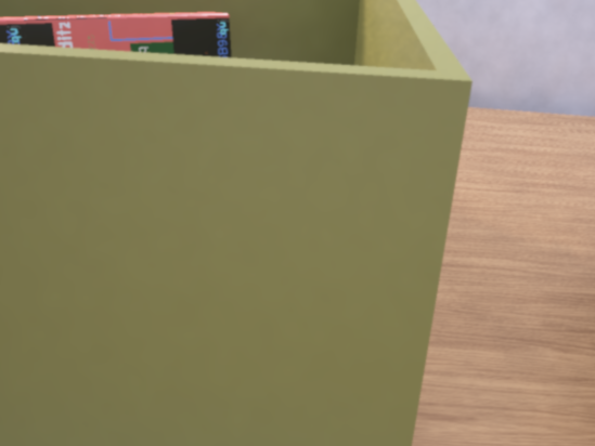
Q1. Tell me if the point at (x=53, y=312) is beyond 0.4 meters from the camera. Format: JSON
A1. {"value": false}

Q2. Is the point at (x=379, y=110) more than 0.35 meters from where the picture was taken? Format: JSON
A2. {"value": false}

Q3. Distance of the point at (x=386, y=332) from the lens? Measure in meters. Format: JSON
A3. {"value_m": 0.246}

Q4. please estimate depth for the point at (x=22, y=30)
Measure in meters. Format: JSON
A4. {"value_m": 0.439}

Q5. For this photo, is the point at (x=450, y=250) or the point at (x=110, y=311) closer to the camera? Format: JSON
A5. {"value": "point at (x=110, y=311)"}

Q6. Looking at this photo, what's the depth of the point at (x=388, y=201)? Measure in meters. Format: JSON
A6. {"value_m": 0.221}

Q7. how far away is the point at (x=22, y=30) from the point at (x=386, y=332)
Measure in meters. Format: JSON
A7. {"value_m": 0.326}

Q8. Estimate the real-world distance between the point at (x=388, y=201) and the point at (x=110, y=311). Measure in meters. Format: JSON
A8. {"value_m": 0.106}

